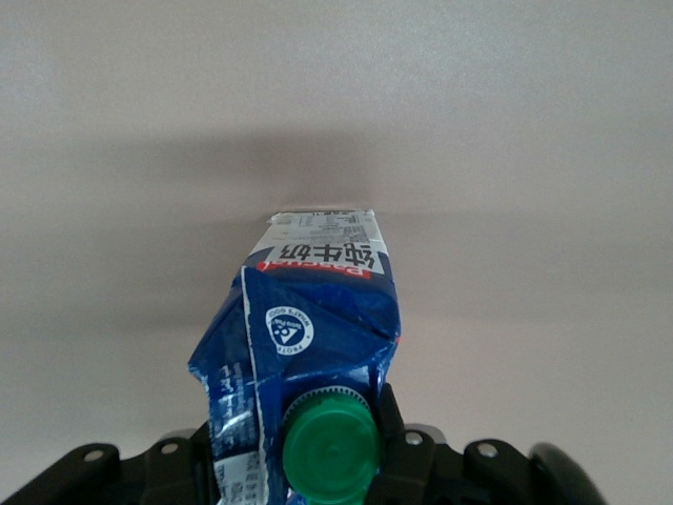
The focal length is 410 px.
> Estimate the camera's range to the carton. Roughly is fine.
The carton sits about 0.14 m away.
